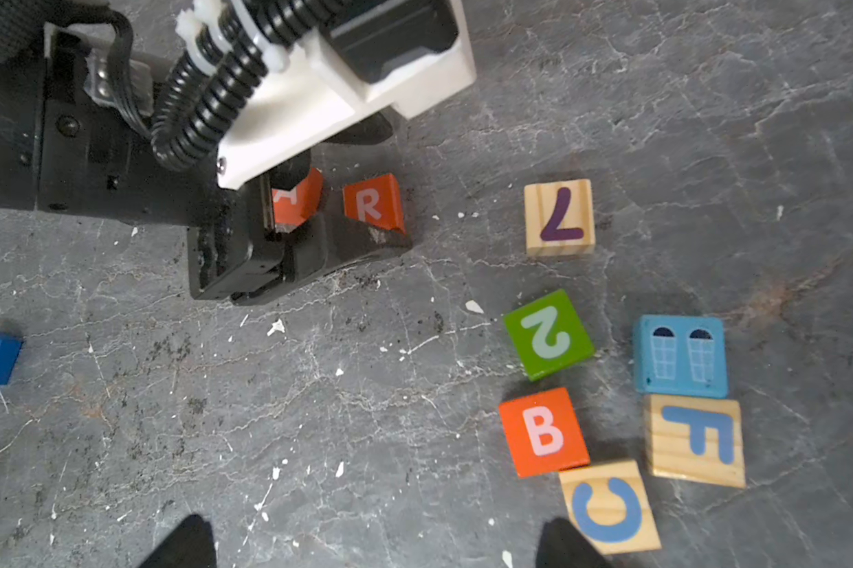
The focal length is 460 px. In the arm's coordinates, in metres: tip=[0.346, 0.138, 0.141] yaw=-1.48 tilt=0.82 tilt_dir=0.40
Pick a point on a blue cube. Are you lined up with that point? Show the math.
Blue cube: pixel (678, 354)
Going straight down, the gripper lands at: (472, 477)
Error right in the image ≈ 0.087 m
Error up in the image ≈ 0.047 m
Image right, in the arm's axes = (cos(yaw), sin(yaw)) = (cos(-1.48), sin(-1.48)) = (0.091, -0.996)
Image up, in the arm's axes = (-sin(yaw), cos(yaw)) = (0.996, 0.091)
Move = error right × image right + error up × image up = 0.087 × (0.091, -0.996) + 0.047 × (0.996, 0.091) = (0.055, -0.082) m
Target = tip + move = (0.346, 0.138) + (0.055, -0.082) = (0.401, 0.056) m
Length of the move = √(0.055² + (-0.082)²) = 0.099 m
Lined up (within 0.02 m)? 0.099 ≥ 0.02, so no
